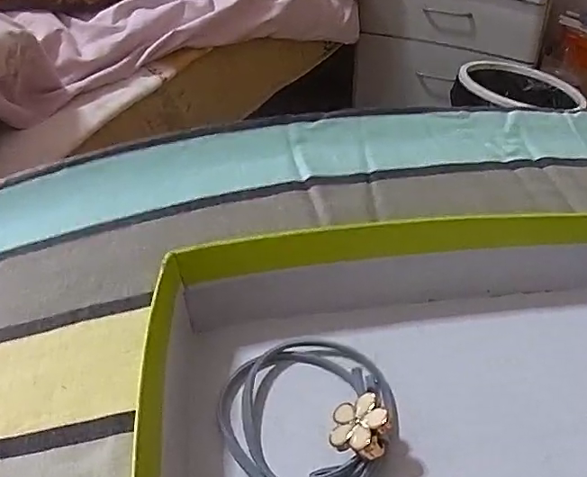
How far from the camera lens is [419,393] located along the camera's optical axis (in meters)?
0.155

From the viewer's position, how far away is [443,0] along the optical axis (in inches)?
41.18

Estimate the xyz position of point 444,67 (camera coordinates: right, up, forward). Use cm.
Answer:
(30.5, 38.4, 114.0)

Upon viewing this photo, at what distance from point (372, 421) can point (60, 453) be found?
0.096 m

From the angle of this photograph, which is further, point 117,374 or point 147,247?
point 147,247

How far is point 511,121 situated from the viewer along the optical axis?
0.290 meters

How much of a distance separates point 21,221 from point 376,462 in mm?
201

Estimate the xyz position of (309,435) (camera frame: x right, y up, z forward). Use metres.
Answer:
(0.004, -0.054, 0.147)

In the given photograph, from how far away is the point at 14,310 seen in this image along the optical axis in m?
0.201

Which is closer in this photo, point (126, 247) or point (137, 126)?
point (126, 247)

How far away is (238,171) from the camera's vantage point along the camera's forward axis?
0.836ft

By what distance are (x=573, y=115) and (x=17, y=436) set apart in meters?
0.322

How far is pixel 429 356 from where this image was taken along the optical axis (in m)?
0.165

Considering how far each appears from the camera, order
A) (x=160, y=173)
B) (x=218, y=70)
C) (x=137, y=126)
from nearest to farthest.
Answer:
(x=160, y=173) < (x=137, y=126) < (x=218, y=70)

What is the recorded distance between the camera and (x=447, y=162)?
0.844 ft

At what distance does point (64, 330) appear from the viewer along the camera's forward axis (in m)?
0.190

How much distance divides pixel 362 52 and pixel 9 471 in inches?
46.51

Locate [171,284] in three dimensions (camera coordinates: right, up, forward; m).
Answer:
(-0.036, -0.012, 0.161)

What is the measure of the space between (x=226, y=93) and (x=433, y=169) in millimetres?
691

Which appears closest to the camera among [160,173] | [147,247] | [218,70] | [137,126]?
[147,247]

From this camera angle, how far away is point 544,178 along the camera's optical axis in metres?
0.249

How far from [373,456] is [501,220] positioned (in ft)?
0.290

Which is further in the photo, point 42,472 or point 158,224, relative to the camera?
point 158,224
